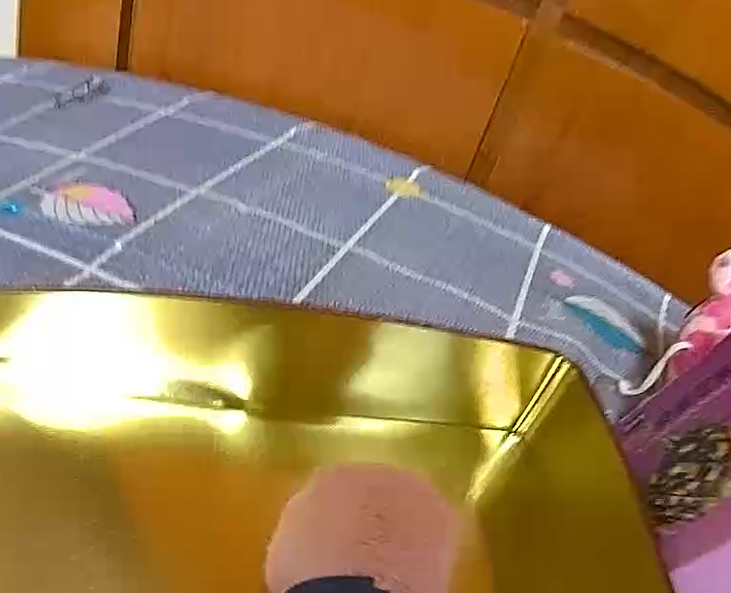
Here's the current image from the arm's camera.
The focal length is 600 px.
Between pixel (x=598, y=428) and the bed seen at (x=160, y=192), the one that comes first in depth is pixel (x=598, y=428).
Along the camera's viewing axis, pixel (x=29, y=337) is 20.6 cm out.
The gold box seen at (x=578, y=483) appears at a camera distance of 21.3 cm.
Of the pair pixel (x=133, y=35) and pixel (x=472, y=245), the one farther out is pixel (x=133, y=35).
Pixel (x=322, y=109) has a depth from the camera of 53.1 cm.
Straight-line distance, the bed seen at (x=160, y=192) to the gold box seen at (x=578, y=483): 29.3 cm.
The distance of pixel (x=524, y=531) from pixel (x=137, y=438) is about 15.8 cm.
